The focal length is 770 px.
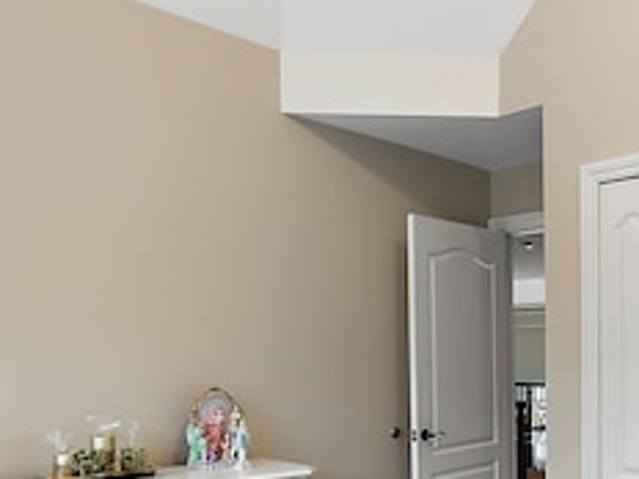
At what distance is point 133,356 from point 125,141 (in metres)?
0.85

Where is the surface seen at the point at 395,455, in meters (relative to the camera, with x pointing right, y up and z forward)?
(0.40, -1.14, 3.98)

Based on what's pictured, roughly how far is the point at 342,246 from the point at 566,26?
4.94ft

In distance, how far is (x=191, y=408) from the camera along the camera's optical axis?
341cm

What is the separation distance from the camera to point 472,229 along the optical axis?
415 centimetres

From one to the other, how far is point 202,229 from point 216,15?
92 cm

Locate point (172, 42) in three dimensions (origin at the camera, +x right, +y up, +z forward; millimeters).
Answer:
(-545, 785, 3577)

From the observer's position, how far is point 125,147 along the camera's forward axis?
342 centimetres

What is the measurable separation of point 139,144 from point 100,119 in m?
0.16

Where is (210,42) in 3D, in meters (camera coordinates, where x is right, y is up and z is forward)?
(-0.41, 0.82, 3.68)

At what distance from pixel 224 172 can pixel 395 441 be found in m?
1.58

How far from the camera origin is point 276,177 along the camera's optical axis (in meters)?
3.80

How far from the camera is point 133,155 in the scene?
3429mm

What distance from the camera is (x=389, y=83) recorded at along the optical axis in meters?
3.70

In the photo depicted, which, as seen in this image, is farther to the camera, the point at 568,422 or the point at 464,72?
the point at 464,72

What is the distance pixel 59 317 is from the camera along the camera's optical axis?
317 cm

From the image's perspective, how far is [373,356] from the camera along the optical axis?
398cm

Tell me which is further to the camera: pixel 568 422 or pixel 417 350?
pixel 417 350

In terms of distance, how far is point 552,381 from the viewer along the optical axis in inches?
122

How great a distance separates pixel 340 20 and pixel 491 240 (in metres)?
1.41
